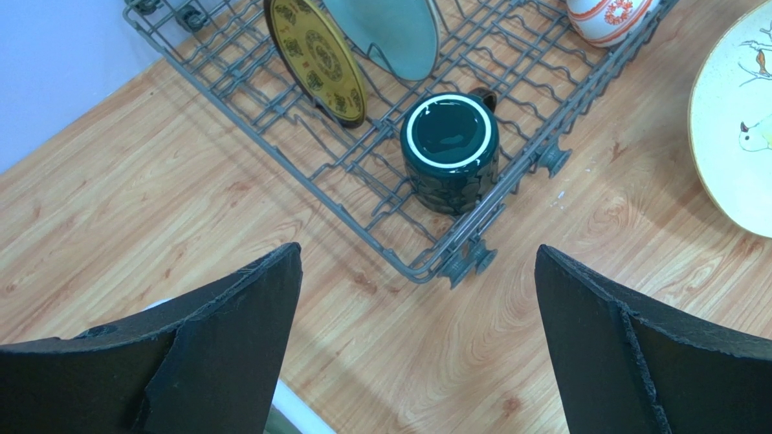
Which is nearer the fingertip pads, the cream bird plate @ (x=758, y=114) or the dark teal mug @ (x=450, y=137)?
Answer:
the dark teal mug
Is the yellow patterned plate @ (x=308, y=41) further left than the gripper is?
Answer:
yes
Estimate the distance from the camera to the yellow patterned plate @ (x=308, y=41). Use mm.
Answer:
approximately 427 millimetres
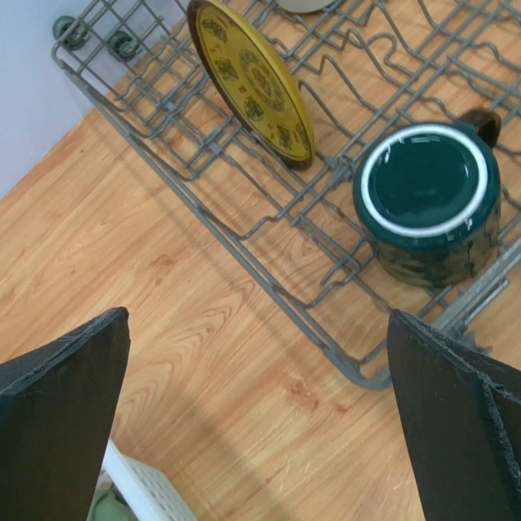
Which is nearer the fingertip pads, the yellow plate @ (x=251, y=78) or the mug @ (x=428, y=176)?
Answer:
the mug
